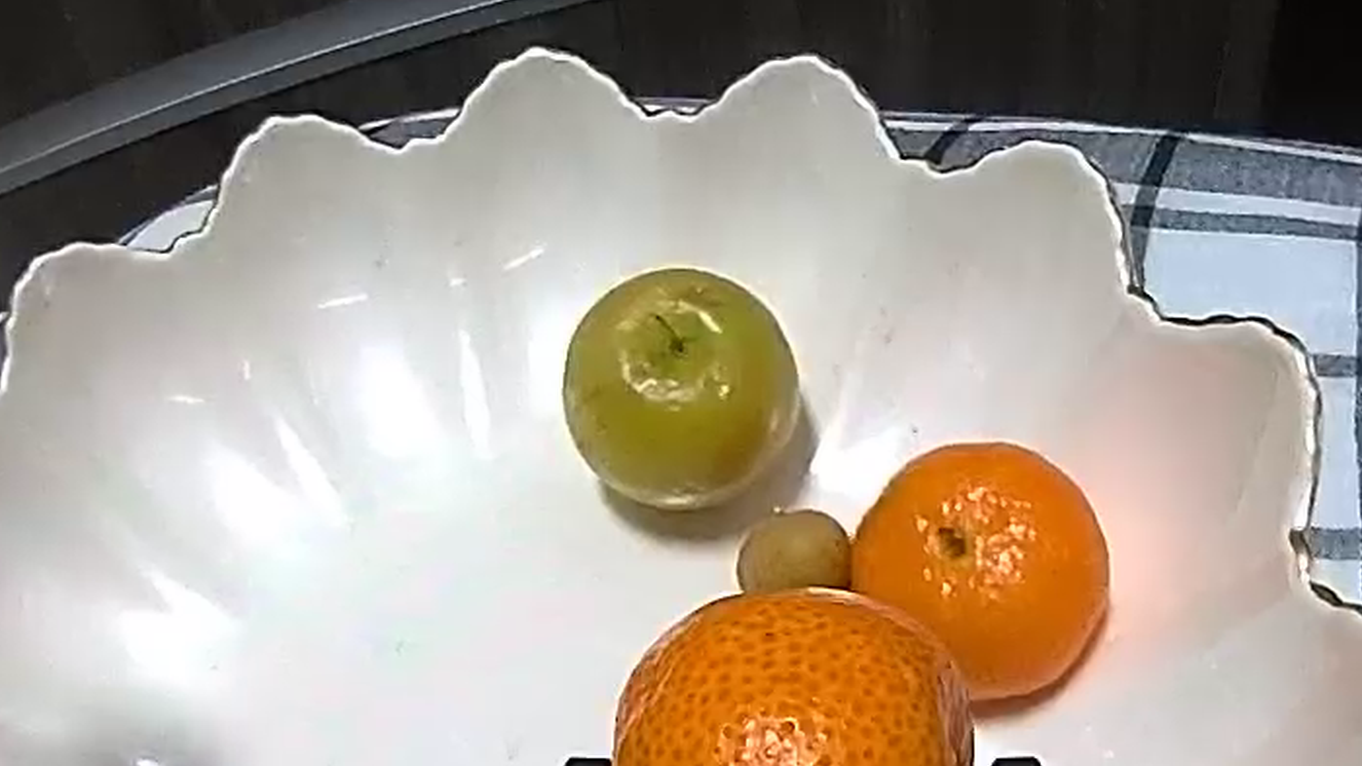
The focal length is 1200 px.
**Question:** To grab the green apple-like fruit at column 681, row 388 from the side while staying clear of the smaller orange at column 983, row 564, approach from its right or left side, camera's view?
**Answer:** left

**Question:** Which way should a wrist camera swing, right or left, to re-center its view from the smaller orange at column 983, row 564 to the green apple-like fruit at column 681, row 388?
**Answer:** left

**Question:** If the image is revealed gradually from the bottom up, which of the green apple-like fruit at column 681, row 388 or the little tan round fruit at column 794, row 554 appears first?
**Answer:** the little tan round fruit

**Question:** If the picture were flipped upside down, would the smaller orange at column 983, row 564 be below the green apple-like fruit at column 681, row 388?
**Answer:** no

